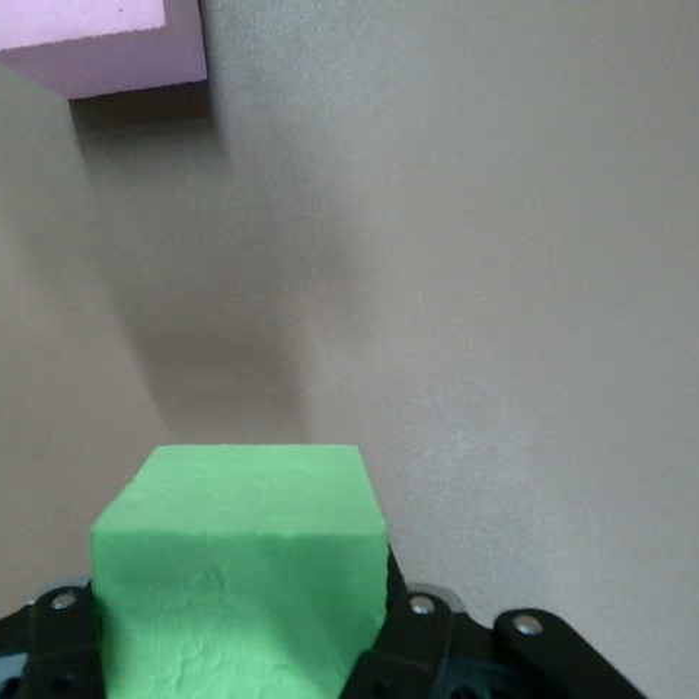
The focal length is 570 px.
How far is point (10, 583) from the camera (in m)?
0.277
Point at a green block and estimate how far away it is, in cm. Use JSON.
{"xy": [238, 557], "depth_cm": 10.7}
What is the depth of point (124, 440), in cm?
25.8
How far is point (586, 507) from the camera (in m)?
0.247
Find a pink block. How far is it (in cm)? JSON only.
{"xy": [82, 47], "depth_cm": 18.1}
